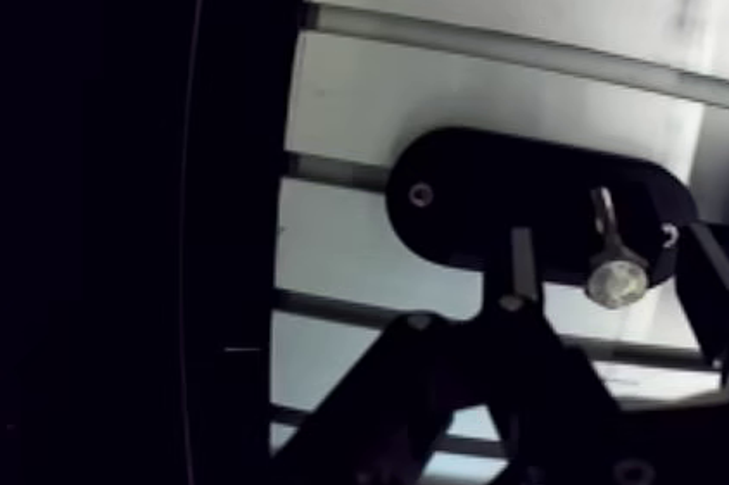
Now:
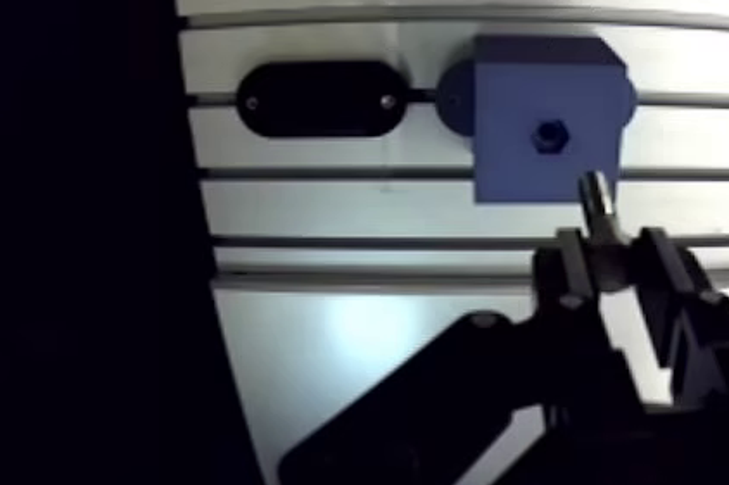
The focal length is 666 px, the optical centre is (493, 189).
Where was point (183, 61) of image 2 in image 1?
[296, 88]
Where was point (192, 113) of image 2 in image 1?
[288, 187]
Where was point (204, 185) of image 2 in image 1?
[278, 319]
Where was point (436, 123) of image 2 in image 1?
hidden
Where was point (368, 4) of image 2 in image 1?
[665, 63]
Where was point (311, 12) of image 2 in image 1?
[553, 55]
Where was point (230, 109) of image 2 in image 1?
[363, 195]
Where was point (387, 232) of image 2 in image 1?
hidden
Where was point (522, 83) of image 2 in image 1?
out of view
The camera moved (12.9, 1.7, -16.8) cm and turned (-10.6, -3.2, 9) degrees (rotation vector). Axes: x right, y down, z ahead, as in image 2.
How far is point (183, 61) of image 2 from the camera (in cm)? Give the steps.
Match in image 1: (296, 88)
Lens distortion: too large to triangulate
Depth ≈ 37.2 cm
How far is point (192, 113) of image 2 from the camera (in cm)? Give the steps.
Match in image 1: (288, 187)
Lens distortion: too large to triangulate
Depth ≈ 38.6 cm
